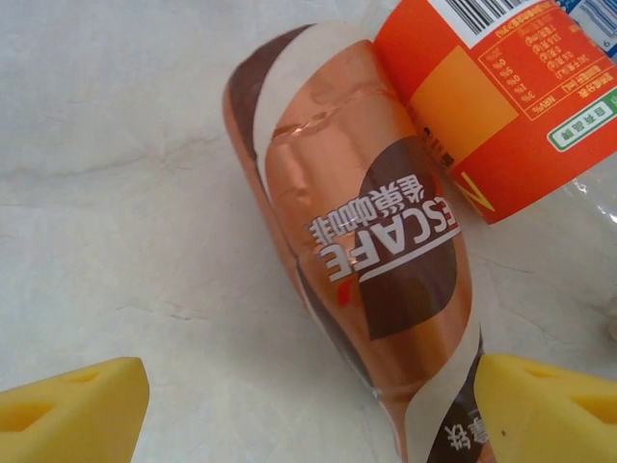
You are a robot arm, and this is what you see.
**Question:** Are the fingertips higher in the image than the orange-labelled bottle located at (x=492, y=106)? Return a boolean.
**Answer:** False

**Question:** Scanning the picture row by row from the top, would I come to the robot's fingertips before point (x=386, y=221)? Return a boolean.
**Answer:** False

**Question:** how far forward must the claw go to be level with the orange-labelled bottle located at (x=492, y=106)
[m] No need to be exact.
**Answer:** ~0.05 meters

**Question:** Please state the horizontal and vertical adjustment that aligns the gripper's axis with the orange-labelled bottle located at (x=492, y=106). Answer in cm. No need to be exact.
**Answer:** 5 centimeters to the right, 6 centimeters up

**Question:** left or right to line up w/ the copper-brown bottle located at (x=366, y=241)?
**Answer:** Right

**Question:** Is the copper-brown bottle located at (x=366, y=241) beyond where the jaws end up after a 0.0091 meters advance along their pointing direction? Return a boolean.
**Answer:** True

